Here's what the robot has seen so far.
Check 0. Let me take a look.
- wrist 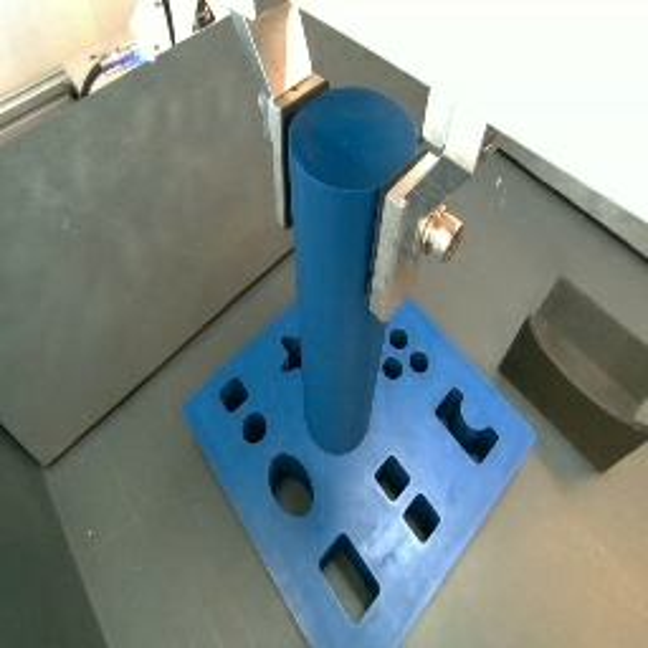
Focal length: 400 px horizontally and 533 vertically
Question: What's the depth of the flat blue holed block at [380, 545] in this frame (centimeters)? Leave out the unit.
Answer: 30.8

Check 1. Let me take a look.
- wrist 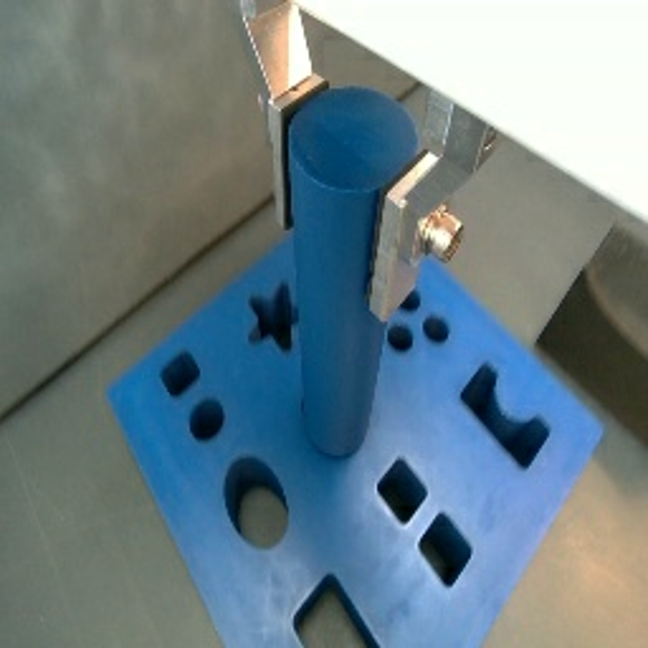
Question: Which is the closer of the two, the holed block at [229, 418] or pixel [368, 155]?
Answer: pixel [368, 155]

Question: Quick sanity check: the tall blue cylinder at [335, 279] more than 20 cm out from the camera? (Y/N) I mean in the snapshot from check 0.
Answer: N.

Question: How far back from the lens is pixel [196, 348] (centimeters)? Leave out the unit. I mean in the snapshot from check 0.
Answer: 44.5

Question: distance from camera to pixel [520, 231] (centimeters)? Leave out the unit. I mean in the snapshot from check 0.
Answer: 51.2

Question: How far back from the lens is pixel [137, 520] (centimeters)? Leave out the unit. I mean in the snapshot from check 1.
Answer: 27.2

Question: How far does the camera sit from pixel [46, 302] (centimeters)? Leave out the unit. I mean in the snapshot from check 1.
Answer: 30.7

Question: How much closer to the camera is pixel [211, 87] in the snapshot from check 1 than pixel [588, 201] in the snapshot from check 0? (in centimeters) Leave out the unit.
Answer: 15.6

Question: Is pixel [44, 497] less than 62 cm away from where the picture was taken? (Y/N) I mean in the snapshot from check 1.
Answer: Y.

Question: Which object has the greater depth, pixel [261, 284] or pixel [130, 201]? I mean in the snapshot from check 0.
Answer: pixel [261, 284]

